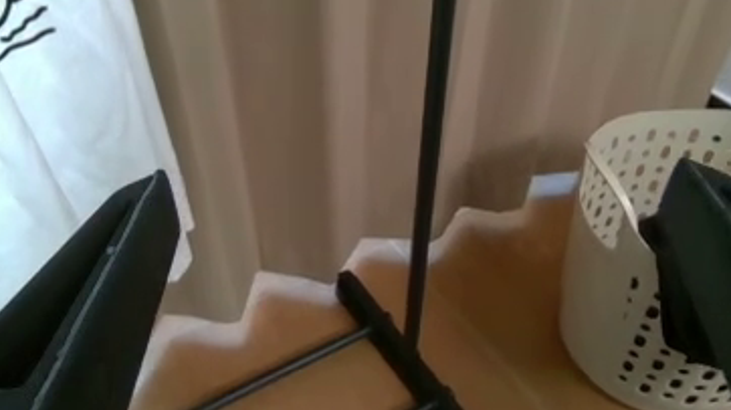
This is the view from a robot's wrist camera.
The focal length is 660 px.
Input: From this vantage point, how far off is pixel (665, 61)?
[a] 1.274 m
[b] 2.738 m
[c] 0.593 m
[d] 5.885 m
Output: a
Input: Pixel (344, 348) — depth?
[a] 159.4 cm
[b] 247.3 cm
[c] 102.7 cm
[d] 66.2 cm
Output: c
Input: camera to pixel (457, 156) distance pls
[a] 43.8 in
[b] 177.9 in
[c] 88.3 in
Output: a
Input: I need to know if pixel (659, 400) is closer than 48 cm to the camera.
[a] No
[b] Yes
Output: a
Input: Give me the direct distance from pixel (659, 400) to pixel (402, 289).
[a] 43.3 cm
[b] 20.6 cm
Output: a
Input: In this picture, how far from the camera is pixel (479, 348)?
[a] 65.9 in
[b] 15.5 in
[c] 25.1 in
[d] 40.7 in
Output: d
